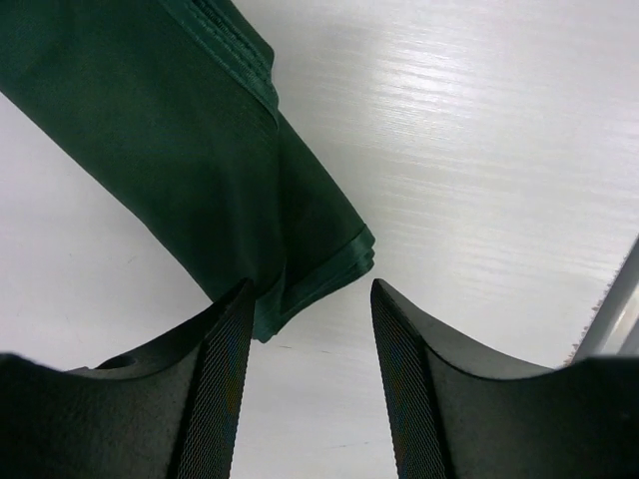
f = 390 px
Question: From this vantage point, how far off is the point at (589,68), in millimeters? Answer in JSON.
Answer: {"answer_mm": 144}

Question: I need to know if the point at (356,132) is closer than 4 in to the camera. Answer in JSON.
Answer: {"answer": false}

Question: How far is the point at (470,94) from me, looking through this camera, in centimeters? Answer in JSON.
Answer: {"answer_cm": 14.9}

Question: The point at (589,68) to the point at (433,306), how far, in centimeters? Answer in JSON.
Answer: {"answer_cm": 11.3}

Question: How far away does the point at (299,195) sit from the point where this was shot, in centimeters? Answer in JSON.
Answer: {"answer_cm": 14.6}

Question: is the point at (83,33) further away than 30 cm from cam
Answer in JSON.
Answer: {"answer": false}

